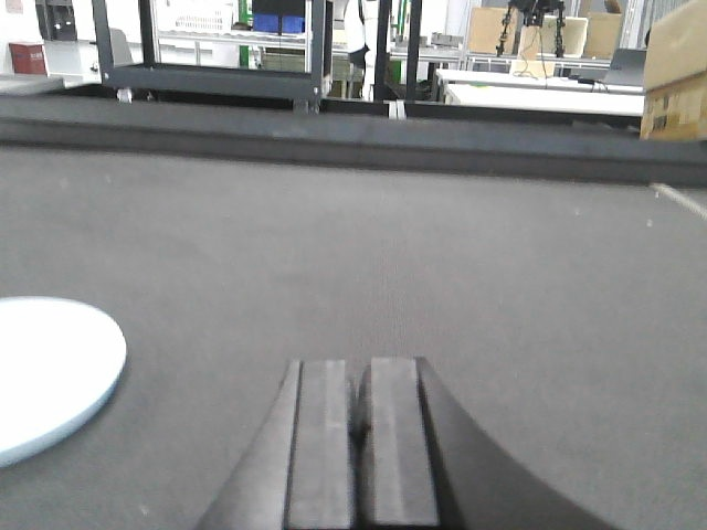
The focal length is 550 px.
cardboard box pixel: (x=676, y=65)
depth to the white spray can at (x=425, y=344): No white spray can in this image
